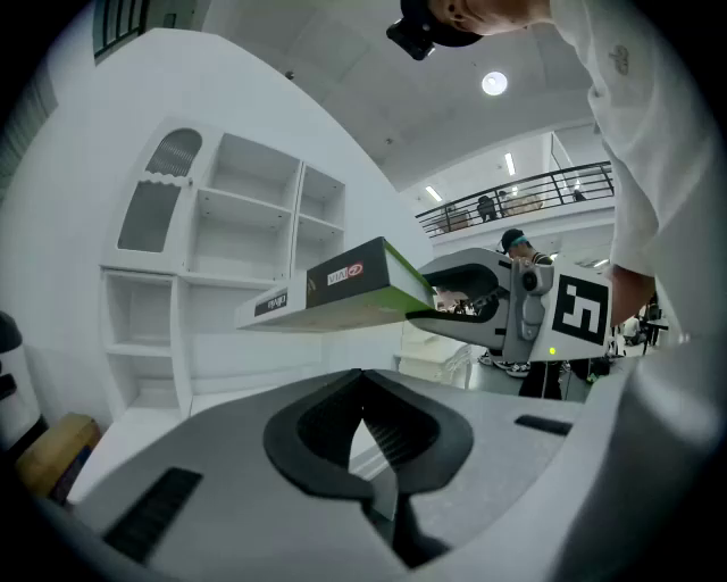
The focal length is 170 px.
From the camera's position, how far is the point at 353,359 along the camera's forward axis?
1.093 m

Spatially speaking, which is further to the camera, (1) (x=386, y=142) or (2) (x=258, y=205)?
(1) (x=386, y=142)

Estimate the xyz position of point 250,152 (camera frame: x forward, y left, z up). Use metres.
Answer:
(0.580, 0.521, 0.633)

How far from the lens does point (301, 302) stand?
114 millimetres

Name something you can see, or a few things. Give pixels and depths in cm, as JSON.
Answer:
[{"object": "book", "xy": [341, 290], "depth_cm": 9.7}]

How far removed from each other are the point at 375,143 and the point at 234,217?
4434 mm

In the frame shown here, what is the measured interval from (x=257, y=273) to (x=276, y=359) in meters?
0.443

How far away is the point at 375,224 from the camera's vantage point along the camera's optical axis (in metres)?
1.367

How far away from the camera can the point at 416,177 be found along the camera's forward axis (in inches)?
150.32

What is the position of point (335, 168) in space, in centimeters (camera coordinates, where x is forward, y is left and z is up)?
(110.7, 20.5, 89.5)

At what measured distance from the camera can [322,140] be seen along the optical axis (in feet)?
3.380

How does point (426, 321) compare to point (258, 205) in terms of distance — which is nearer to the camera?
point (426, 321)

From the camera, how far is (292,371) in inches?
32.81

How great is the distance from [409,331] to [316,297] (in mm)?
1564

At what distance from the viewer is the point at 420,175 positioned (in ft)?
12.347

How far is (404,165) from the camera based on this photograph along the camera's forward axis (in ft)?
12.492

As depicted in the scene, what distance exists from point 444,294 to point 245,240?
0.875 m

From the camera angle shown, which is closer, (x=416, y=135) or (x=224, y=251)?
(x=224, y=251)
